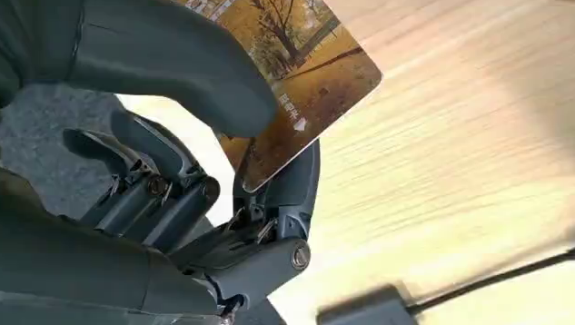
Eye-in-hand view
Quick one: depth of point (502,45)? Measured from the camera, point (502,45) is 224 mm away.
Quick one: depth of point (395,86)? Measured from the camera, point (395,86) is 238 mm away.
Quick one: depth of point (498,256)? Measured from the camera, point (498,256) is 301 mm away.
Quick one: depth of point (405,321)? Measured from the camera, point (405,321) is 320 mm away.
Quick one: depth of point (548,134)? Measured from the camera, point (548,134) is 248 mm away.
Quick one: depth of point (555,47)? Measured from the camera, point (555,47) is 223 mm away.
